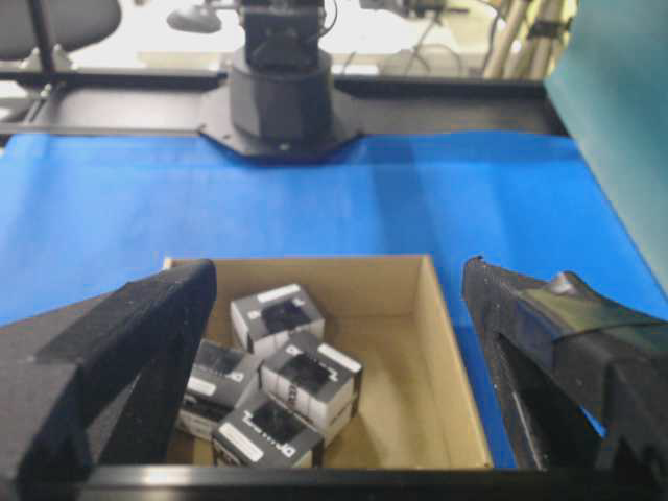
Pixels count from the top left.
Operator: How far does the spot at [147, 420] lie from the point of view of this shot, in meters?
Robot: roughly 0.123 meters
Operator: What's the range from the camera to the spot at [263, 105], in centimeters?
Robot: roughly 81.0 centimeters
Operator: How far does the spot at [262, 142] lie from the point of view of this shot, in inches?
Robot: roughly 32.3 inches
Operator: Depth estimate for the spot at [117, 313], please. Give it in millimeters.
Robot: roughly 110 millimeters
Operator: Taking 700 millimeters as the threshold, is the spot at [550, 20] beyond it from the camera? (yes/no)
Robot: yes
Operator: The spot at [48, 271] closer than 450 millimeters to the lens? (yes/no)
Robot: no
